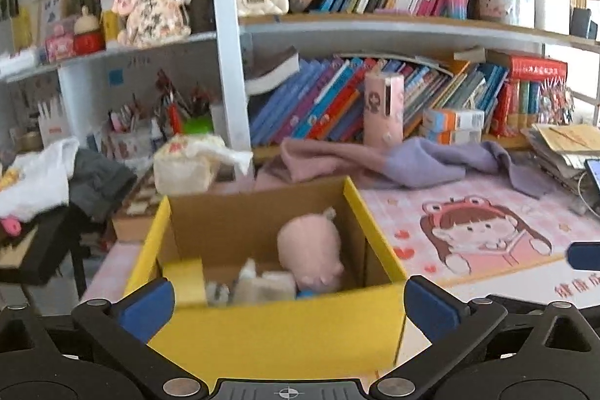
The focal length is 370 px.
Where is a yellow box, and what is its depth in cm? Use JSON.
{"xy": [344, 334], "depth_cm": 29.0}
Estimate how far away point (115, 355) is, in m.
0.067
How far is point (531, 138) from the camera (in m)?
0.742
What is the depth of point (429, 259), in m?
0.484
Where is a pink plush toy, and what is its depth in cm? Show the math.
Location: (309, 242)
Edge pixels: (279, 261), (340, 248)
Apparent size = √((340 - 279)² + (261 - 248)²) = 62 px
Actual size ≈ 7.5 cm
Depth = focal length × actual size / apparent size = 370 × 7.5 / 62 = 44.8 cm
